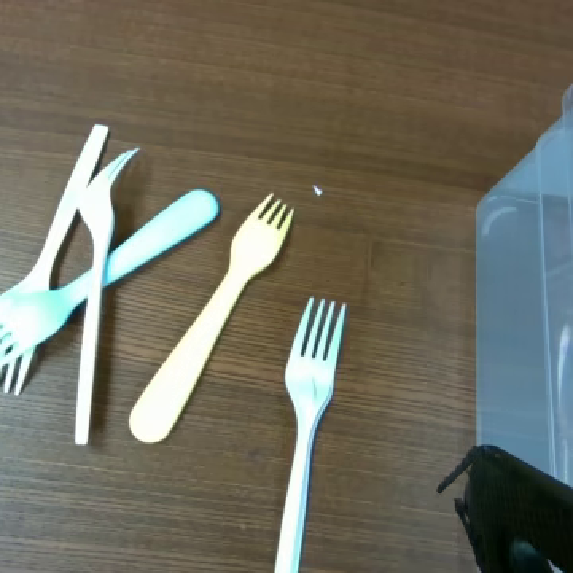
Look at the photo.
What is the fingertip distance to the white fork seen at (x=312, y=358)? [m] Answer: roughly 0.194 m
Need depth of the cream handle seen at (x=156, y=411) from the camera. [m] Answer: 0.266 m, roughly.
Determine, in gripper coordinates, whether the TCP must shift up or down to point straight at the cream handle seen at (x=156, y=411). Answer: It's down.
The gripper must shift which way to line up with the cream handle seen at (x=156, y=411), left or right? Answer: Easy: left.
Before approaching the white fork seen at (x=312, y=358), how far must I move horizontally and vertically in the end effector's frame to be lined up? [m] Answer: You'd move 0.049 m to the right and 0.087 m down.
